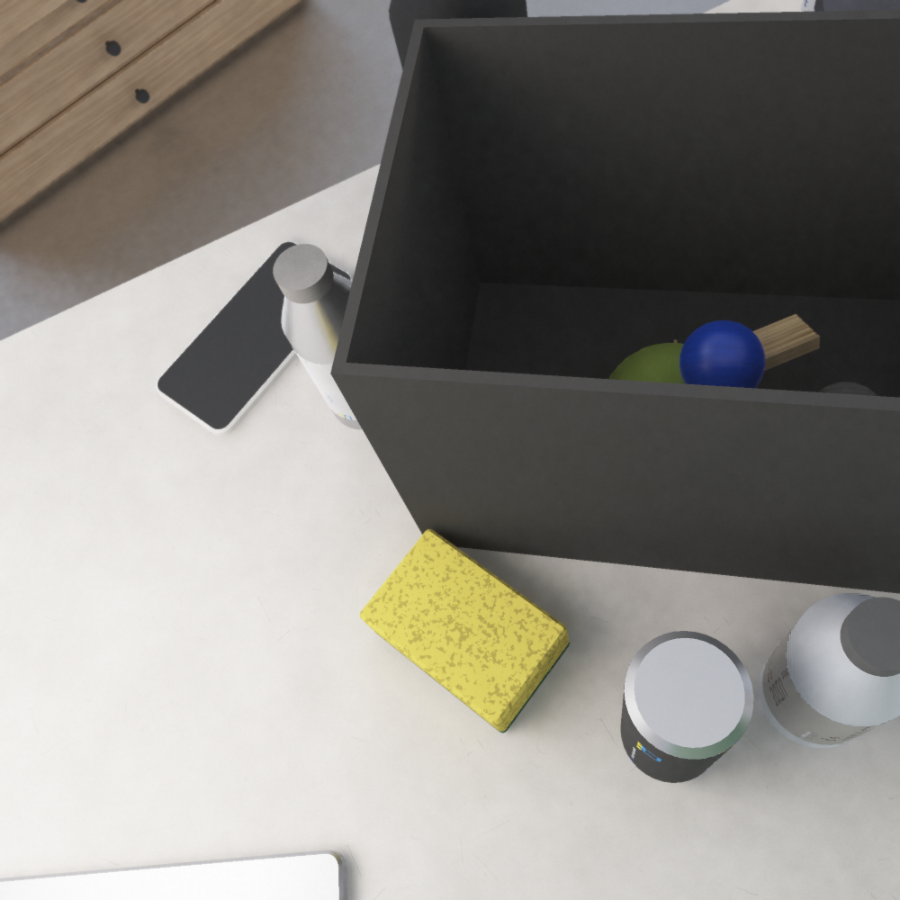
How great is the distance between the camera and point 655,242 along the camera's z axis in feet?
1.850

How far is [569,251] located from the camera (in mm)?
586

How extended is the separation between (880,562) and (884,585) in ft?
0.130

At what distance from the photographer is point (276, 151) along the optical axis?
176.6cm

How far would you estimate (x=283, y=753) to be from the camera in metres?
0.525

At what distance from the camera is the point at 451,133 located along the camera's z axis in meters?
0.505

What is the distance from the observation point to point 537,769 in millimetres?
499

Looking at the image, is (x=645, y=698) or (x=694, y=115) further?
(x=694, y=115)

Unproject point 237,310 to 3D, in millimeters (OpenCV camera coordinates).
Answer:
(-155, -102, 653)

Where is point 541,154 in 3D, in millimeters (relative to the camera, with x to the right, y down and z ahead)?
(52, -167, 508)

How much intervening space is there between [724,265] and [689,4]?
56.22 inches

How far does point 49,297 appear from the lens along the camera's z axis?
5.592ft

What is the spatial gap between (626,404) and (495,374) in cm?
5.3

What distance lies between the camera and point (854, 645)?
36.3cm

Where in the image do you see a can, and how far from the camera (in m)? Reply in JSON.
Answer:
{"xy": [683, 705], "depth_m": 0.374}

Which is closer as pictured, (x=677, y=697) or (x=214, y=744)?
(x=677, y=697)

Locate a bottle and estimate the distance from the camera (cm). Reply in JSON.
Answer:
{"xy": [835, 671], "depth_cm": 38.4}

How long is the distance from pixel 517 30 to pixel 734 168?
0.146 m

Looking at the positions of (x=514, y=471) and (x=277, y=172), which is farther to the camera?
(x=277, y=172)
